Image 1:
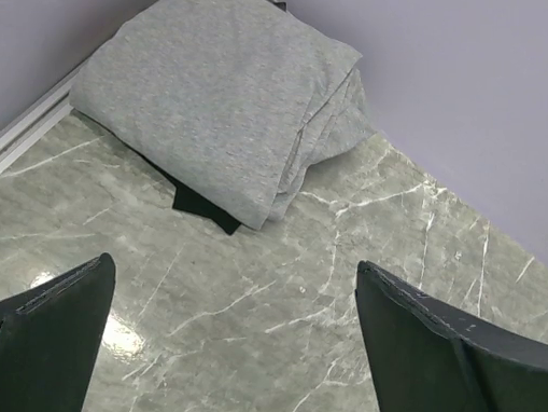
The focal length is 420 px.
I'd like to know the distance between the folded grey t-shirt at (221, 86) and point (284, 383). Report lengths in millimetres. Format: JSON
{"answer_mm": 318}
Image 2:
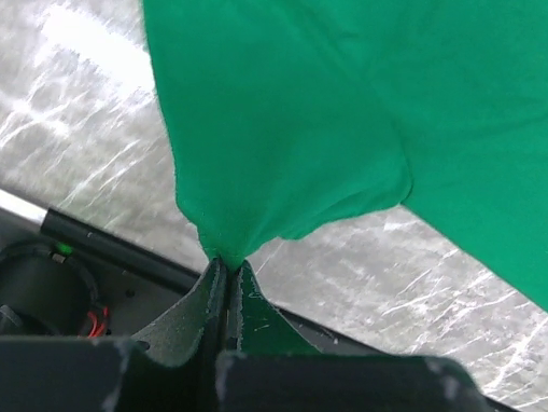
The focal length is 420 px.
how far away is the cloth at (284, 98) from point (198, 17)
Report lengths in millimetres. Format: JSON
{"answer_mm": 62}
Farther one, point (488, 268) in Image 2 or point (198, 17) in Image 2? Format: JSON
{"answer": "point (488, 268) in Image 2"}
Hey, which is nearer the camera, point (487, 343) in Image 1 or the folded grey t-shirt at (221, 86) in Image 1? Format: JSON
{"answer": "point (487, 343) in Image 1"}
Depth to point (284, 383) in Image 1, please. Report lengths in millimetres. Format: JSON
{"answer_mm": 431}
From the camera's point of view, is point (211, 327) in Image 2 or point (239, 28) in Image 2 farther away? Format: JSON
{"answer": "point (239, 28) in Image 2"}
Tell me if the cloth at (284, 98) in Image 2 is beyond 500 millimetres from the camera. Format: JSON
{"answer": false}
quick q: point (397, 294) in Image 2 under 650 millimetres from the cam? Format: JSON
{"answer": true}
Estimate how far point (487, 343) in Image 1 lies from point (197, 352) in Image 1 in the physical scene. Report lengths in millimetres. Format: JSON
{"answer_mm": 366}
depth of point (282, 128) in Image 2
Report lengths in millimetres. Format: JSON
{"answer_mm": 246}
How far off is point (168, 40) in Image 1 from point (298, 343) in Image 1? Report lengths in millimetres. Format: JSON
{"answer_mm": 357}
